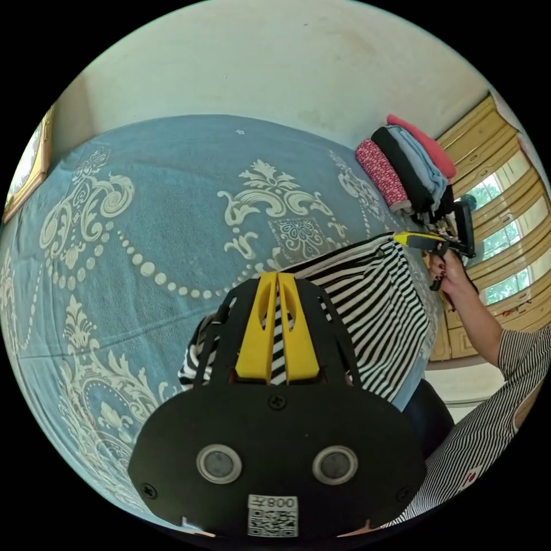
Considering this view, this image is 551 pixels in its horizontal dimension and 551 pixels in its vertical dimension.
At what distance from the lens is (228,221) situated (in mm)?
215

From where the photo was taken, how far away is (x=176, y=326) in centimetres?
15.7

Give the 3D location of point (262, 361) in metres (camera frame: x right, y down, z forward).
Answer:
(-0.007, 0.035, 0.067)

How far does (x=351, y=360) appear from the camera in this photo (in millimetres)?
66

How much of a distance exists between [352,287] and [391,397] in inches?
10.39

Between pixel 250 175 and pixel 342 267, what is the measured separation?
0.233m

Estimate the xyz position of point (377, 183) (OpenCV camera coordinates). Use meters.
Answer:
(0.382, -0.371, 0.481)

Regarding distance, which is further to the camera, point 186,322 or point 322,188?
point 322,188

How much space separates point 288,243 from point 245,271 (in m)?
0.083

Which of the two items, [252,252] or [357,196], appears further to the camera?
[357,196]

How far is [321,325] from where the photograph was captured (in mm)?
82

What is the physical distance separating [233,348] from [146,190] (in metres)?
0.263

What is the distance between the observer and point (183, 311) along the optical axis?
16.4 cm

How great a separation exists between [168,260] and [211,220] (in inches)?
3.12

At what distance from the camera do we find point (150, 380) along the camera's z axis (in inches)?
4.98

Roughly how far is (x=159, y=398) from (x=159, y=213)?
0.760ft

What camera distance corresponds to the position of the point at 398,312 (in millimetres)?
320

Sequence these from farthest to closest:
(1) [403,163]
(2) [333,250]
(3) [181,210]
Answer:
1. (1) [403,163]
2. (2) [333,250]
3. (3) [181,210]

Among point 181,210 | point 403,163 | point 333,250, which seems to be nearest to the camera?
point 181,210

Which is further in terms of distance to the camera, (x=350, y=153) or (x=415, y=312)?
(x=350, y=153)

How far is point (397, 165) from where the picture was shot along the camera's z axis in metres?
0.408

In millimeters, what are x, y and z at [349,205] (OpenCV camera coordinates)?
(180, -189, 357)

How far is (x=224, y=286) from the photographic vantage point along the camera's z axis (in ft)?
0.623
